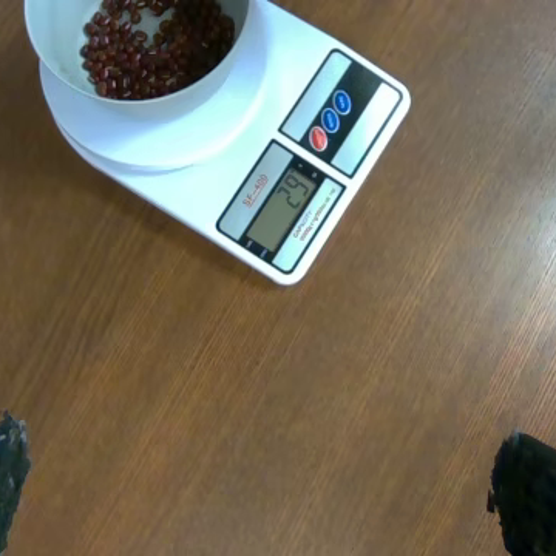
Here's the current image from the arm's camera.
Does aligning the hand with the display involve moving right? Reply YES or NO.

YES

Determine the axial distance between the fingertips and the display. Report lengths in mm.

237 mm

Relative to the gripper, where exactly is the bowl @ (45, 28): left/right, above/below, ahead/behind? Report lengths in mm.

120 mm to the left, 75 mm up, 229 mm forward

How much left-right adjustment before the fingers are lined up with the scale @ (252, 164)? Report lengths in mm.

10 mm to the left

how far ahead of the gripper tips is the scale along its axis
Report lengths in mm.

242 mm

